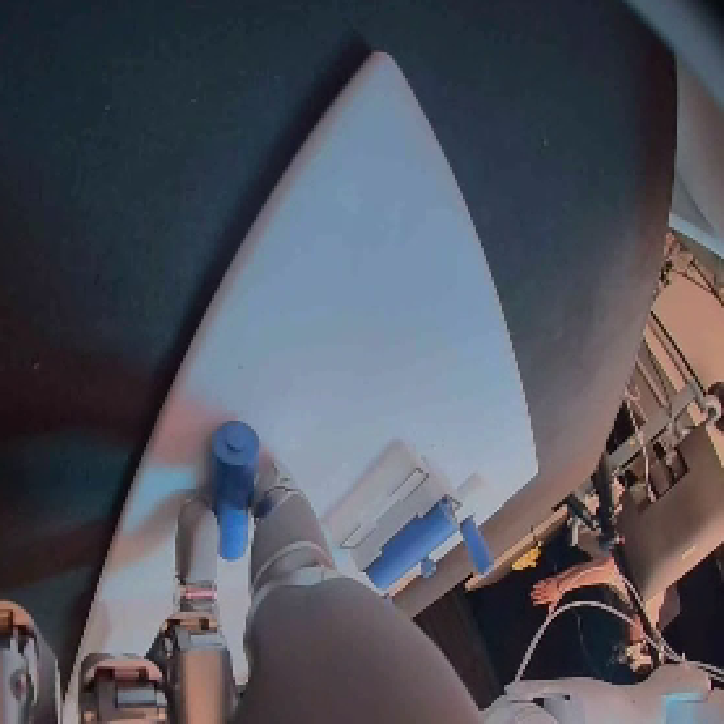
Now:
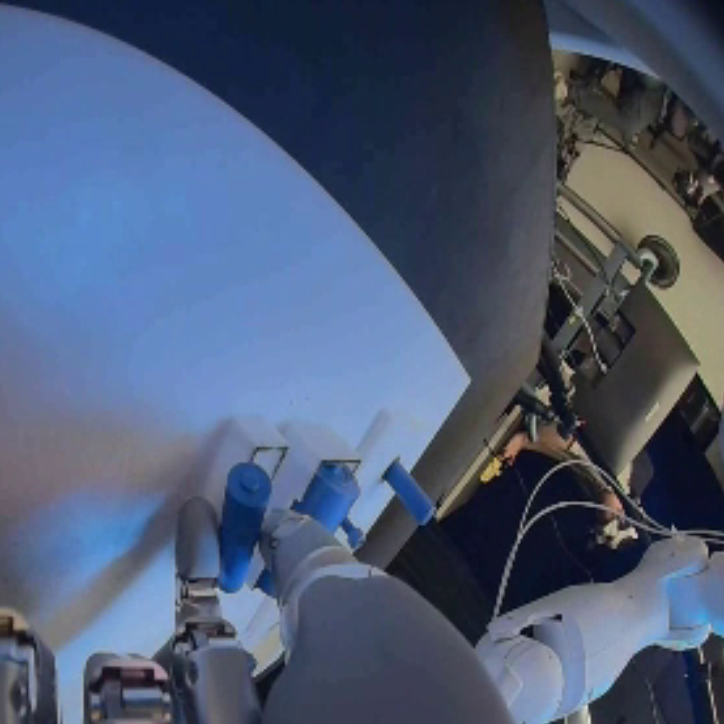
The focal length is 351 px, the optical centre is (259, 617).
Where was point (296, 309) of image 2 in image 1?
[461, 385]
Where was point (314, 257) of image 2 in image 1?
[483, 357]
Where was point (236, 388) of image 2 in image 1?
[413, 420]
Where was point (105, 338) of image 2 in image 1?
[377, 358]
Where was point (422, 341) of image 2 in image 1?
[518, 429]
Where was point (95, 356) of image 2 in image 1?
[367, 365]
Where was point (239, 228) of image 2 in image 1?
[458, 328]
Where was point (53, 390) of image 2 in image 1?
[340, 372]
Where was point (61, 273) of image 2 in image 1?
[381, 310]
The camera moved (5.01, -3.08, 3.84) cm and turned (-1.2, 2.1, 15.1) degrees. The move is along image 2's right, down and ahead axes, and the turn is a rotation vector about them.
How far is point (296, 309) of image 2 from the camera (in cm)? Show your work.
In image 1: (461, 385)
Lens distortion: too large to triangulate
Estimated depth ≈ 9.4 cm
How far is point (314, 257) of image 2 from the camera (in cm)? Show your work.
In image 1: (483, 357)
Lens distortion: too large to triangulate
Estimated depth ≈ 8.3 cm
